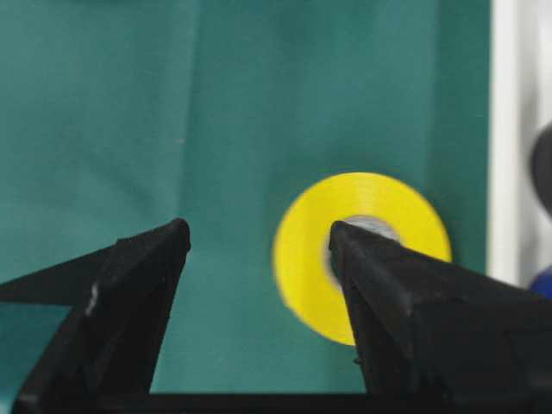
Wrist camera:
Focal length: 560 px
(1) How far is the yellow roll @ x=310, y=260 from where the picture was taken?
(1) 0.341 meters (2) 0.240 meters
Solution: (2)
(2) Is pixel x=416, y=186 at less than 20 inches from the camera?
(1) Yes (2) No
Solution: (1)
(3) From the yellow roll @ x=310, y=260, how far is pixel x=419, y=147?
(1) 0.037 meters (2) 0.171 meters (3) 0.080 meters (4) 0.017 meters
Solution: (3)
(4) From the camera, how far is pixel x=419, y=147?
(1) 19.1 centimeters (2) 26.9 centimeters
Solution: (2)
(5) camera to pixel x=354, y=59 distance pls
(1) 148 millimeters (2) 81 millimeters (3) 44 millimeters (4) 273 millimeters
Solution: (4)
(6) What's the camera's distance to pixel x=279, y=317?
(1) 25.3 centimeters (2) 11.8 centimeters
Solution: (1)
